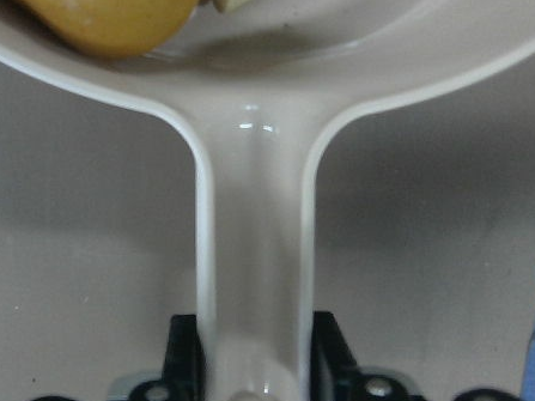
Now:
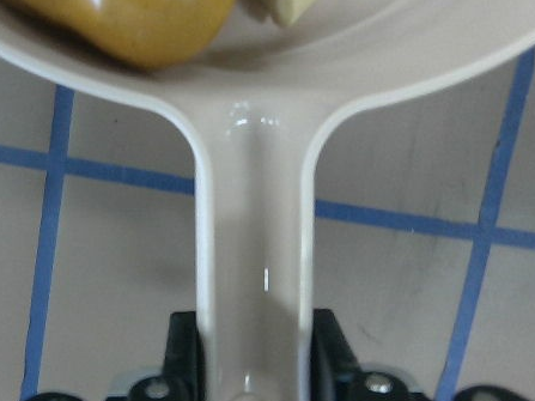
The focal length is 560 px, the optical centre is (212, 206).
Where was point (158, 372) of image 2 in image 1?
on the gripper
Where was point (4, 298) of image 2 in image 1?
out of view
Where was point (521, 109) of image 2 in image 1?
out of view
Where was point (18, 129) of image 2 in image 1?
out of view
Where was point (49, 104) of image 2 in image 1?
out of view
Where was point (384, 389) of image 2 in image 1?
on the gripper
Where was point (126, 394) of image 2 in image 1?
on the gripper
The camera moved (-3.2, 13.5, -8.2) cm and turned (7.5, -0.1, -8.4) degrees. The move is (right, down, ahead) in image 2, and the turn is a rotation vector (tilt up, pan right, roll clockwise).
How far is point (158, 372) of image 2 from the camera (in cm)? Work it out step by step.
In image 1: it moves with the camera, so can't triangulate
Estimated depth ≈ 12.0 cm
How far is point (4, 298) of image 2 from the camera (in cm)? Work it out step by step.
In image 1: out of view, so can't triangulate
Estimated depth ≈ 31.6 cm
